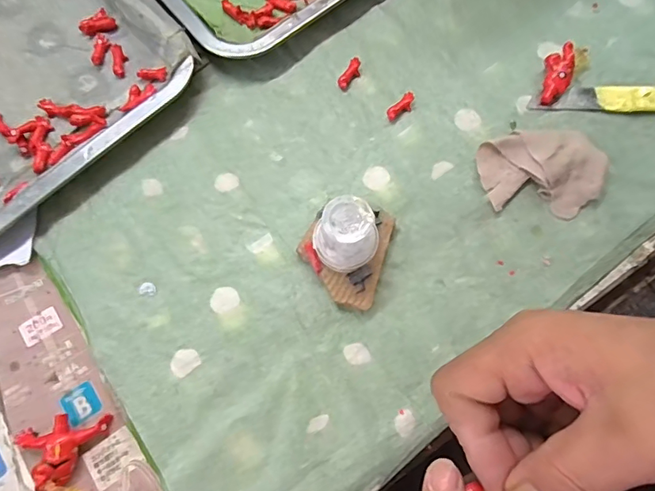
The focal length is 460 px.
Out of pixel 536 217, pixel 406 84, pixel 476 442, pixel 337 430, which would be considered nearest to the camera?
pixel 476 442

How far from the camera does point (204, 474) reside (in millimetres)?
254

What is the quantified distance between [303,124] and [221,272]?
0.381 feet

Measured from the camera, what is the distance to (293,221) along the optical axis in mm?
294

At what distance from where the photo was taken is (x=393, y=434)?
0.259 m

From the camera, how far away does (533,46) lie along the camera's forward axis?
13.12 inches

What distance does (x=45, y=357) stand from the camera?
27.6cm

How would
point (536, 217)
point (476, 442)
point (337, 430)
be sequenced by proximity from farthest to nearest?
point (536, 217) > point (337, 430) > point (476, 442)

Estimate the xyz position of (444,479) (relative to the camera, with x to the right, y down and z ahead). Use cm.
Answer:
(5.0, 10.0, 19.5)

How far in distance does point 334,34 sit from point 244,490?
0.308 meters

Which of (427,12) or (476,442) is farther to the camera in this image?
(427,12)

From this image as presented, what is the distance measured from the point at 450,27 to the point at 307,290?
0.222 m

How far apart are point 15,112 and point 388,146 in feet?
0.859

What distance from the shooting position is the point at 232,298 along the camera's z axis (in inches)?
11.16

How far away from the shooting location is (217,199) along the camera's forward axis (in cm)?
30.1

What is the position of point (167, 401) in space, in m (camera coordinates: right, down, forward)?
(-0.093, 0.091, 0.266)

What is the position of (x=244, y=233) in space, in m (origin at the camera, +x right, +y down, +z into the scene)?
(-0.054, -0.008, 0.295)

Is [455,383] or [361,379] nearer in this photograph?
[455,383]

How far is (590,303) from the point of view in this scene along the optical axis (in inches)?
11.17

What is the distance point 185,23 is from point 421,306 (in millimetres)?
250

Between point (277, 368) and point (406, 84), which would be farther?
point (406, 84)

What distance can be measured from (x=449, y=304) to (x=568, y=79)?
174mm

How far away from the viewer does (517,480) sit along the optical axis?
184 mm
